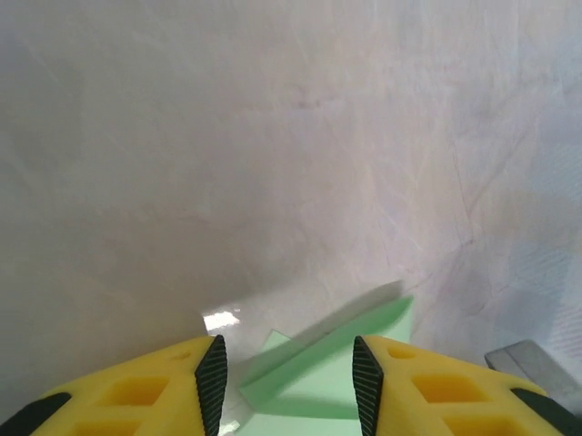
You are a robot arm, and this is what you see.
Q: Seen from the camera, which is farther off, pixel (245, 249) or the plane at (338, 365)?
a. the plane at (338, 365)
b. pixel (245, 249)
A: a
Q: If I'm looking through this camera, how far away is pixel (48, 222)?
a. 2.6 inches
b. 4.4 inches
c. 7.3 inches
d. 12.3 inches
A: a
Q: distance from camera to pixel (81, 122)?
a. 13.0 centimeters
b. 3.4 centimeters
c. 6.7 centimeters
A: c
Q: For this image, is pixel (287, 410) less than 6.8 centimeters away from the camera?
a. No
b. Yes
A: a
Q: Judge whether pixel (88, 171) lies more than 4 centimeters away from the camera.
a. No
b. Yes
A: b
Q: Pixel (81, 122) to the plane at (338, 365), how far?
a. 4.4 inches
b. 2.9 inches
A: a
